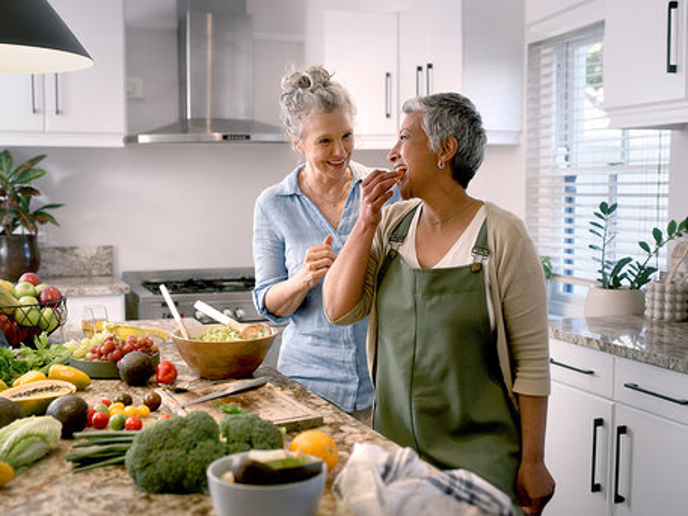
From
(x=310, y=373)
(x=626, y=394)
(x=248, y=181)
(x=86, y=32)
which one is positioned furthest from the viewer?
(x=248, y=181)

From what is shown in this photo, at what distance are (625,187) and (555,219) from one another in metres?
0.45

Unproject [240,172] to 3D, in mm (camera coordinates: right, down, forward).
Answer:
(-659, -543, 5018)

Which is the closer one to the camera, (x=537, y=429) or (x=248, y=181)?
(x=537, y=429)

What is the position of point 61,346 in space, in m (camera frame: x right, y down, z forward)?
(-0.74, 0.23, 2.03)

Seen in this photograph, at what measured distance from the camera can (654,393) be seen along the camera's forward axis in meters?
2.48

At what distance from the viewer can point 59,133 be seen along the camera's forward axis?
13.8 feet

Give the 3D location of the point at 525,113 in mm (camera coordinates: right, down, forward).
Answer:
(902, -715, 3952)

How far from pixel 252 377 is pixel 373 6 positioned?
3.38 m

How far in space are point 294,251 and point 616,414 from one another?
1.23 m

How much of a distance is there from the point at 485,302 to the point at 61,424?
0.91m

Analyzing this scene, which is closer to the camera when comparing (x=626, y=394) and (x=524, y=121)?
(x=626, y=394)

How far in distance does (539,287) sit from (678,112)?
132 centimetres

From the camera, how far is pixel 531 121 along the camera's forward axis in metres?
3.96

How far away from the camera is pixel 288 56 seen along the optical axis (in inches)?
199

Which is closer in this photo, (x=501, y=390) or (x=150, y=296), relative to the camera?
(x=501, y=390)

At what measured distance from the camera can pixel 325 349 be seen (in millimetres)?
2136

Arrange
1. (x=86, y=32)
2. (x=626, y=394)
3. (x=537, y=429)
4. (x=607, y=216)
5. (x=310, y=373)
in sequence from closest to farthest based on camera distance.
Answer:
(x=537, y=429) < (x=310, y=373) < (x=626, y=394) < (x=607, y=216) < (x=86, y=32)

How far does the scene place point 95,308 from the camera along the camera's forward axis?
266cm

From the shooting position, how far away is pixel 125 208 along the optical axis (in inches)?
189

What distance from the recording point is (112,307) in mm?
4129

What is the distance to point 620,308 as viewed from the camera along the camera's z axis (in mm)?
3206

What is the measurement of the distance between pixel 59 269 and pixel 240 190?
121 cm
